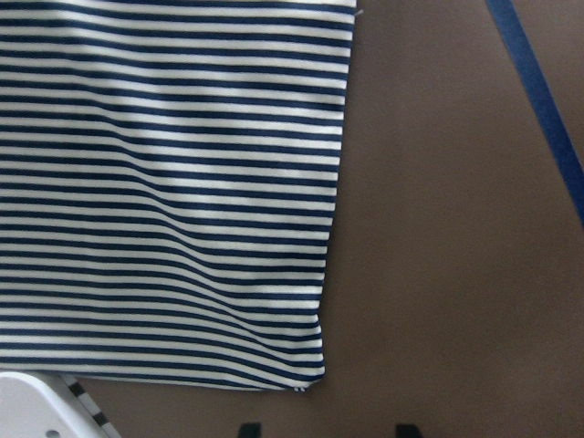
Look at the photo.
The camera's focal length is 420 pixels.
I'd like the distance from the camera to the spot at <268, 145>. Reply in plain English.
Depth: 19 cm.
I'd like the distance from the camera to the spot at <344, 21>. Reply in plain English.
Depth: 19 cm.
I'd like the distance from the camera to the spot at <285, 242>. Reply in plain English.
Depth: 20 cm.
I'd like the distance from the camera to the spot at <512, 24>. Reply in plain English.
Depth: 19 cm.
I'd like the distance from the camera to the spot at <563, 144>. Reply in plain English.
Depth: 20 cm.
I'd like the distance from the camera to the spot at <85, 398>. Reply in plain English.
Depth: 22 cm.
